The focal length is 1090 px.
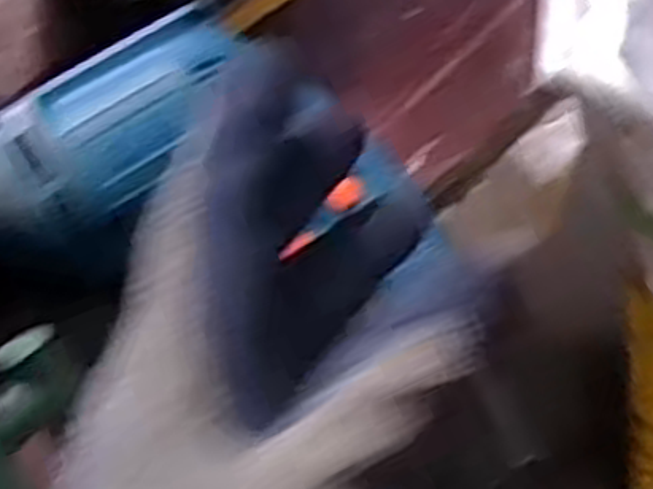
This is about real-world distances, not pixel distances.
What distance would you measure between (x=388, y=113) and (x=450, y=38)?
0.159 ft

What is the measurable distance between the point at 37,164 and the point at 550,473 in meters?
0.944

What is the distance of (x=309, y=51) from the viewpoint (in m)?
0.520

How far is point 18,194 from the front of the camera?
0.421m

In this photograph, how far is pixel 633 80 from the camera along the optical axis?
41.3cm

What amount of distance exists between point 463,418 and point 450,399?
0.026 m

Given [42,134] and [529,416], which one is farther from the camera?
[529,416]

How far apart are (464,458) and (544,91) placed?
818mm

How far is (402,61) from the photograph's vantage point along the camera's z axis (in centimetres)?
51.1

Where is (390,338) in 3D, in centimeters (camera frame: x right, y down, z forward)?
(1.3, 1.8, 21.6)

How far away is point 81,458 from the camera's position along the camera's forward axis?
0.233 metres

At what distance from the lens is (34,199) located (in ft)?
1.380

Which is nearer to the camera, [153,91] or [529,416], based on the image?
[153,91]

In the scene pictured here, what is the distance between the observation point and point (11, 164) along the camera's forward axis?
427 mm

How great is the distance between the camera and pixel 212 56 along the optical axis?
0.461 meters

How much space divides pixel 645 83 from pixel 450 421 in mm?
883

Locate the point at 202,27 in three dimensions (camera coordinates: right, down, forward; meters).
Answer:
(-0.054, -0.095, 0.465)

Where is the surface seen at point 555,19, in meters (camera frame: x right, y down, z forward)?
(0.101, -0.099, 0.470)

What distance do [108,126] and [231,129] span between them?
18.9cm

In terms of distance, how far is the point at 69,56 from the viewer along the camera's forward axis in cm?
51.4
